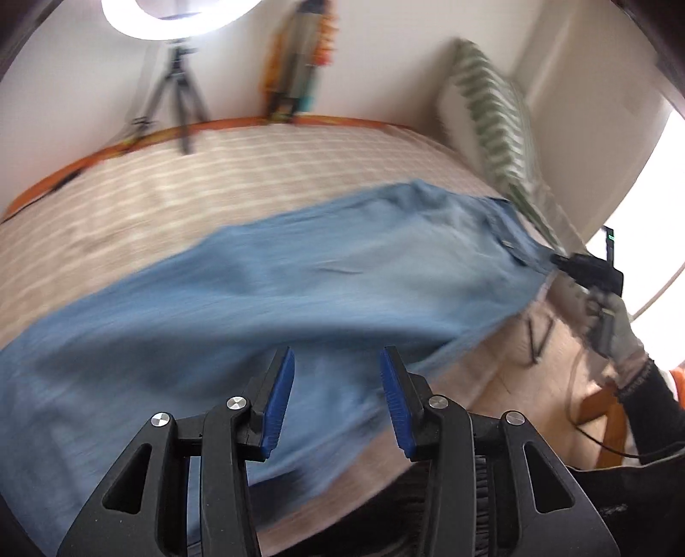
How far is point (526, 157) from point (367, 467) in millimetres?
1296

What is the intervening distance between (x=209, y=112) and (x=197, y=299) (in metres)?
0.472

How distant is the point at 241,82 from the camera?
0.417 metres

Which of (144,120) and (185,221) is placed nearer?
(185,221)

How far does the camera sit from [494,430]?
63 mm

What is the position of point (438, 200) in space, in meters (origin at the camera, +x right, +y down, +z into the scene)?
(0.169, -0.142, 0.403)

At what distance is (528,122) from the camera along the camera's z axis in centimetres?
82.0

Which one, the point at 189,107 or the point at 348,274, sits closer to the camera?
the point at 348,274

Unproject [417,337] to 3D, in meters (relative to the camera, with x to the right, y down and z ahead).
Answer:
(0.071, 0.047, 0.224)

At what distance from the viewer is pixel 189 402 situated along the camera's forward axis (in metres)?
0.168

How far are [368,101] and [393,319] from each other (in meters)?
0.715

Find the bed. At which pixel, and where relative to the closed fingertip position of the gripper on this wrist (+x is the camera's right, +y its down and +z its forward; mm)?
[179,184], offset (-223, -177, 175)

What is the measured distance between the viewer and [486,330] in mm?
267

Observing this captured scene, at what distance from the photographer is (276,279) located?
0.244m

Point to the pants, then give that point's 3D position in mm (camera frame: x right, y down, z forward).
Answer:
(299, 291), at (-35, 6, 241)

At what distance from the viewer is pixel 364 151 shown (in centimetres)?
50.9

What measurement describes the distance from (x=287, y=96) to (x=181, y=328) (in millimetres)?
510

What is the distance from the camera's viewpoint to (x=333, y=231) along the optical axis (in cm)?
31.5

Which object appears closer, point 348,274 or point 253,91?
point 348,274

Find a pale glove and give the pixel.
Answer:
(617,330)
